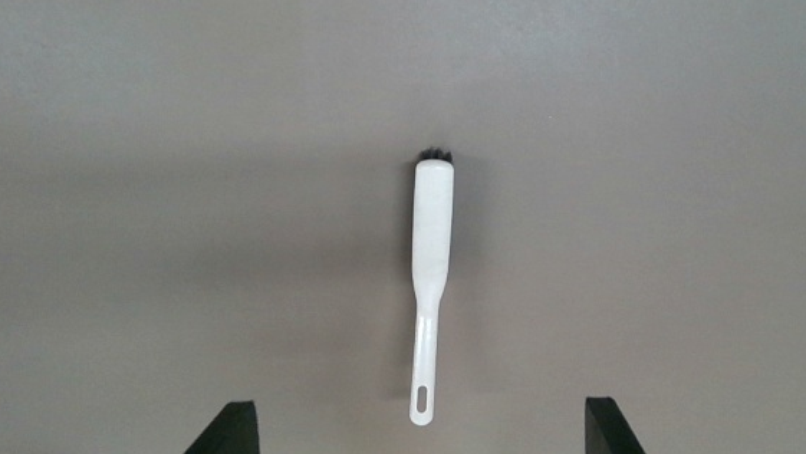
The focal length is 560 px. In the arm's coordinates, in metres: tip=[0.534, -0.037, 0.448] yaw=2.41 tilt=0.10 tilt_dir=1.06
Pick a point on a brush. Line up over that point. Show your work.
Brush: pixel (434, 174)
Where the gripper would land: (434, 179)
Error right in the picture ≈ 0.000 m
Error up in the picture ≈ 0.006 m
Picture right, in the arm's axes = (cos(yaw), sin(yaw)) = (cos(2.41), sin(2.41)) = (-0.744, 0.668)
Picture up, in the arm's axes = (-sin(yaw), cos(yaw)) = (-0.668, -0.744)
Move = error right * picture right + error up * picture up = 0.000 * (-0.744, 0.668) + 0.006 * (-0.668, -0.744) = (-0.004, -0.004) m
Goal = tip + move = (0.534, -0.037) + (-0.004, -0.004) = (0.530, -0.041) m
Distance to move = sqrt((-0.004)^2 + (-0.004)^2) = 0.006 m
Lined up already (within 0.02 m)? 0.006 < 0.02, so yes
